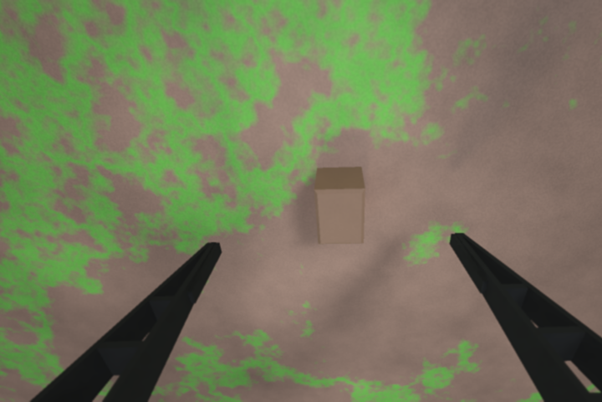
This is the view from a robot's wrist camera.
> gap between jaw tips and the block at [339, 205], in millimeters?
about 14 mm
> gap between jaw tips and the surface at [9, 29], in millimeters?
about 135 mm
> gap between jaw tips and the surface at [165, 121], in millimeters?
about 82 mm
> gap between jaw tips and the surface at [591, 188], in millimeters?
about 115 mm
